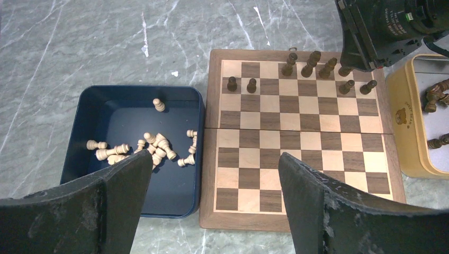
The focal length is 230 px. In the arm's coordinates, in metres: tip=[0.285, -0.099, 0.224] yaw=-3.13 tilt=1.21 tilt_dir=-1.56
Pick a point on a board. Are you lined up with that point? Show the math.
Board: pixel (295, 118)
Spot straight below the gripper: (221, 183)
Offset right in the image ≈ 0.113 m
Offset up in the image ≈ 0.097 m
Image right, in the arm's axes = (cos(yaw), sin(yaw)) = (cos(-3.13), sin(-3.13)) = (-1.000, -0.012)
Image up, in the arm's axes = (-sin(yaw), cos(yaw)) = (0.012, -1.000)
Move = offset right × image right + offset up × image up = 0.113 × (-1.000, -0.012) + 0.097 × (0.012, -1.000) = (-0.112, -0.098) m
New position = tip + move = (0.285, -0.099) + (-0.112, -0.098) = (0.173, -0.197) m
Distance to move = √((-0.112)² + (-0.098)²) = 0.149 m
Lined up (within 0.02 m)? 0.149 ≥ 0.02, so no
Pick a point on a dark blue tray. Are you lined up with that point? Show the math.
Dark blue tray: pixel (117, 115)
Spot straight below the gripper: (221, 183)
Offset right in the image ≈ -0.179 m
Offset up in the image ≈ 0.114 m
Image right, in the arm's axes = (cos(yaw), sin(yaw)) = (cos(-3.13), sin(-3.13)) = (-1.000, -0.012)
Image up, in the arm's axes = (-sin(yaw), cos(yaw)) = (0.012, -1.000)
Move = offset right × image right + offset up × image up = -0.179 × (-1.000, -0.012) + 0.114 × (0.012, -1.000) = (0.180, -0.112) m
New position = tip + move = (0.285, -0.099) + (0.180, -0.112) = (0.465, -0.211) m
Distance to move = √(0.180² + (-0.112)²) = 0.212 m
Lined up (within 0.02 m)? 0.212 ≥ 0.02, so no
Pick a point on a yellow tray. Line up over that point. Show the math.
Yellow tray: pixel (416, 163)
Spot straight below the gripper: (221, 183)
Offset right in the image ≈ 0.277 m
Offset up in the image ≈ 0.026 m
Image right, in the arm's axes = (cos(yaw), sin(yaw)) = (cos(-3.13), sin(-3.13)) = (-1.000, -0.012)
Image up, in the arm's axes = (-sin(yaw), cos(yaw)) = (0.012, -1.000)
Move = offset right × image right + offset up × image up = 0.277 × (-1.000, -0.012) + 0.026 × (0.012, -1.000) = (-0.277, -0.029) m
New position = tip + move = (0.285, -0.099) + (-0.277, -0.029) = (0.008, -0.128) m
Distance to move = √((-0.277)² + (-0.029)²) = 0.279 m
Already lined up (within 0.02 m)? 0.279 ≥ 0.02, so no
